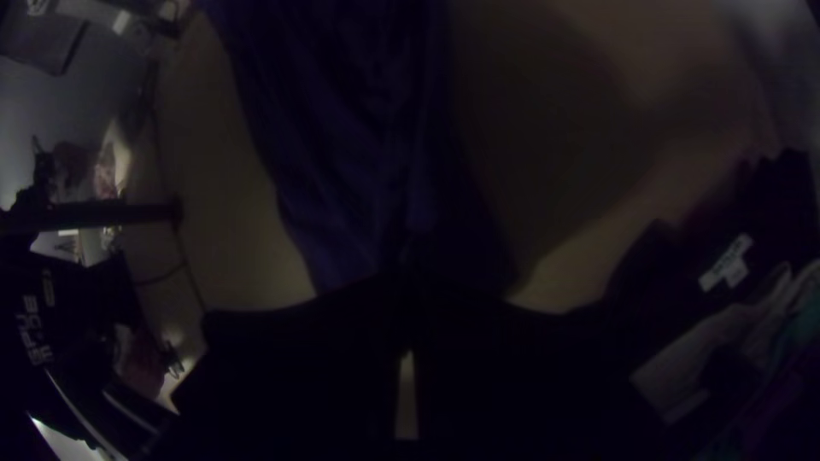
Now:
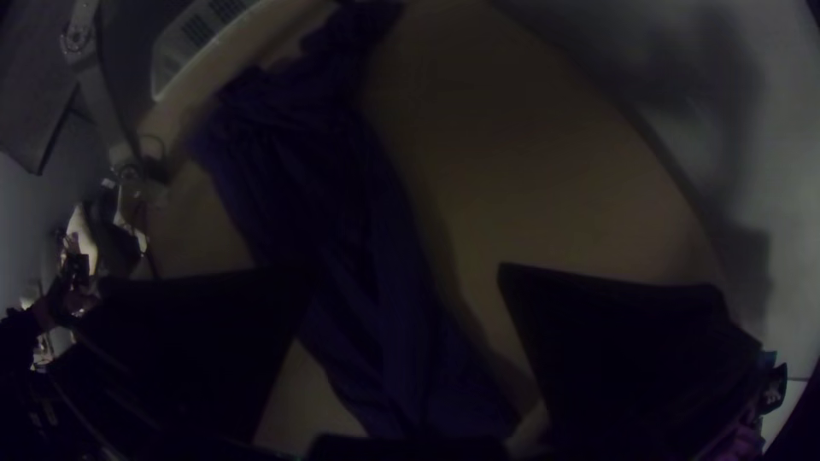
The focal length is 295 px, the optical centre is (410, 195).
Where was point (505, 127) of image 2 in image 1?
out of view
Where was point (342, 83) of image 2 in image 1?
out of view
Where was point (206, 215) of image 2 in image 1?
[203, 50]
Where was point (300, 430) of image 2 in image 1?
[248, 274]
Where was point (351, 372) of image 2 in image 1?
[296, 178]
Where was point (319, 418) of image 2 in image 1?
[267, 255]
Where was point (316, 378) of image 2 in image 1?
[268, 198]
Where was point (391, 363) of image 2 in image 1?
[337, 158]
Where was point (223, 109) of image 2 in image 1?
out of view
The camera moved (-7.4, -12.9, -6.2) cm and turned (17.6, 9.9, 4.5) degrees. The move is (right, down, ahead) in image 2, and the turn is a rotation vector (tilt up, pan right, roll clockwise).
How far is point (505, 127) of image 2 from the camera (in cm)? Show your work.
In image 1: out of view, so can't triangulate
Depth ≈ 34.8 cm
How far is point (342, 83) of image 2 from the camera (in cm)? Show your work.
In image 1: out of view, so can't triangulate
Depth ≈ 37.5 cm
